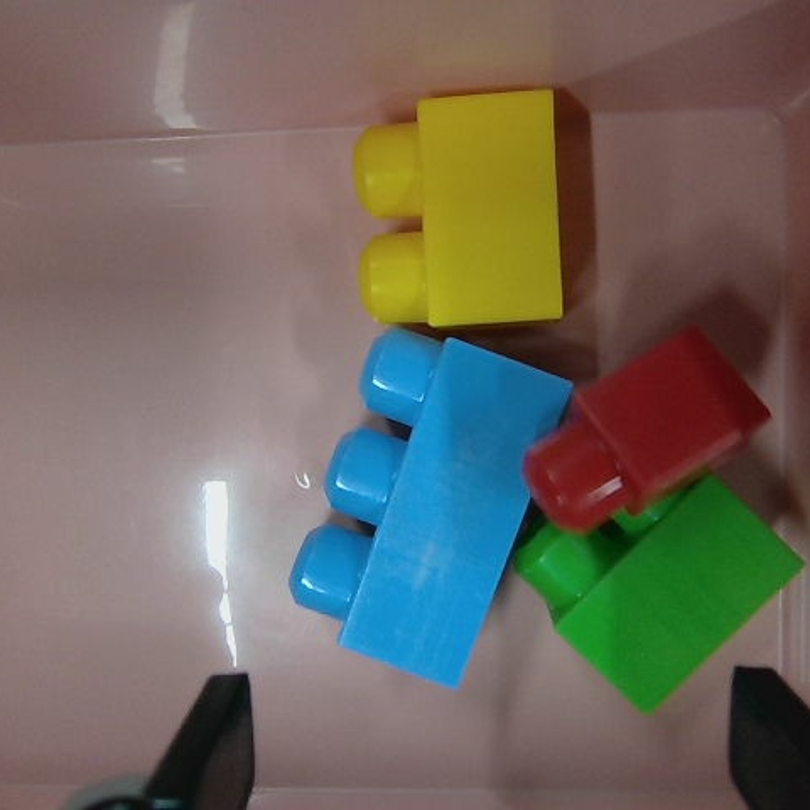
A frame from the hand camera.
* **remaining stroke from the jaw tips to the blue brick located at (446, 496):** 2.4 inches.
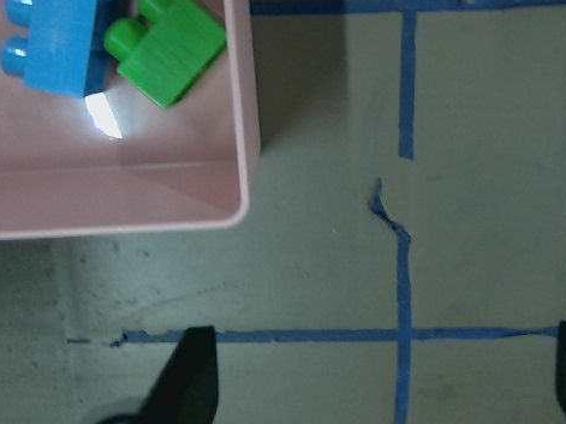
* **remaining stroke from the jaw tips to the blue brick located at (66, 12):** 7.0 inches.
